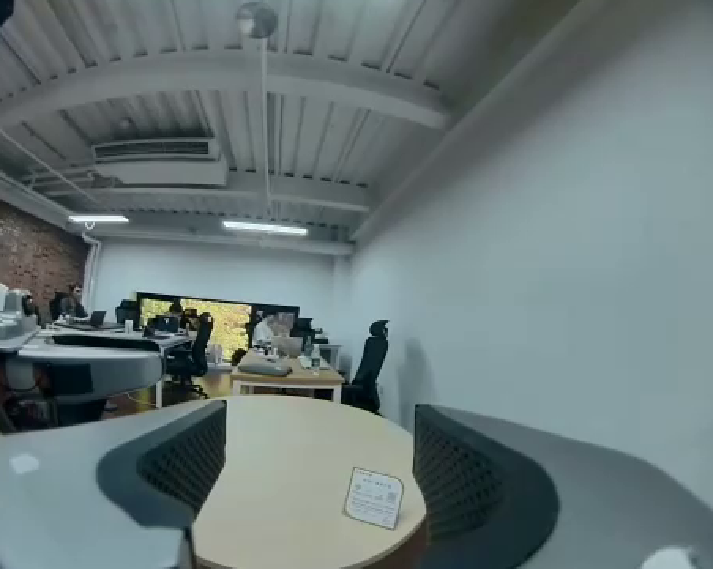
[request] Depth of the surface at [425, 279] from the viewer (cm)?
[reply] 204.0cm
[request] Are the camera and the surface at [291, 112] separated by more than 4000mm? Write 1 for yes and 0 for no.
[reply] 0
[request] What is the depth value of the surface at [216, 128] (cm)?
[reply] 184.7cm
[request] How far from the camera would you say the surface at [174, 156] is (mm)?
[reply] 1800mm
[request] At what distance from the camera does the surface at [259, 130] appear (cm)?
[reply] 196.8cm
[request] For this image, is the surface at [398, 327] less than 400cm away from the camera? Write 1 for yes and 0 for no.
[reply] 1
